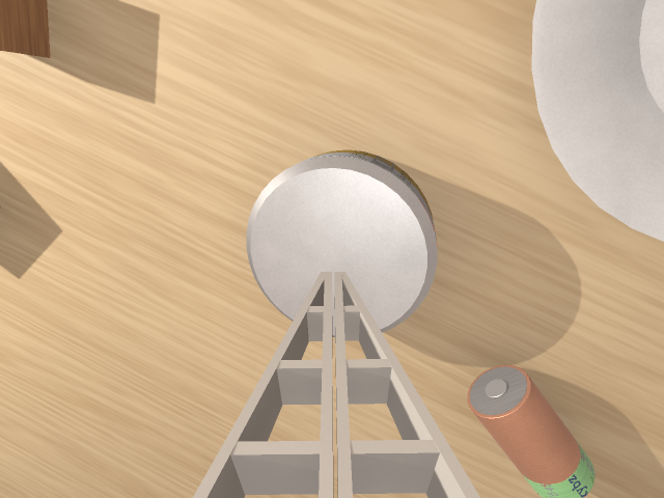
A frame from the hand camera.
Operator: Tell me the distance from the viewpoint to the surface at (632,284). In inches, please.
Robot: approximately 6.2 inches
Operator: How far apart, point to point, are the can at (344,234) and the surface at (457,106) in inches?
Robot: approximately 2.9 inches
Operator: What's the straight distance from the surface at (413,276) over to the battery at (530,433) in inches?
Robot: approximately 3.8 inches
Operator: Is the battery at (530,433) farther from the camera than the surface at (353,171), or is it the other way around?
Robot: the battery at (530,433)
